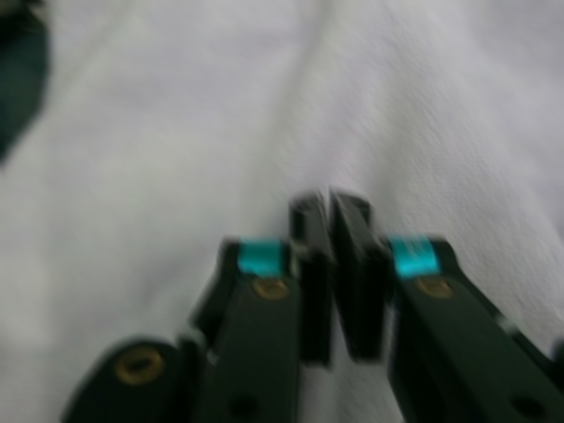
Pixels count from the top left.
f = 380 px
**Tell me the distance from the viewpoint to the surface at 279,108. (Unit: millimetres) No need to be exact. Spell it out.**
One hundred eighty-two millimetres.

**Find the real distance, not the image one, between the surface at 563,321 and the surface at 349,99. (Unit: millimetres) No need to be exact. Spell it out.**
One hundred seventeen millimetres.

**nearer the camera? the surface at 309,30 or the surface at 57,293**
The surface at 57,293.

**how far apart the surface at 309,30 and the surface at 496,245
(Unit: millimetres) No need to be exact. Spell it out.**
One hundred forty-two millimetres.

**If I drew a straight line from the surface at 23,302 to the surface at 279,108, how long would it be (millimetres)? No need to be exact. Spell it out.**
One hundred forty-one millimetres.

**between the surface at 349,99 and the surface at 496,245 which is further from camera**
The surface at 349,99.

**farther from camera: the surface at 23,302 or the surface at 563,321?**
The surface at 23,302.

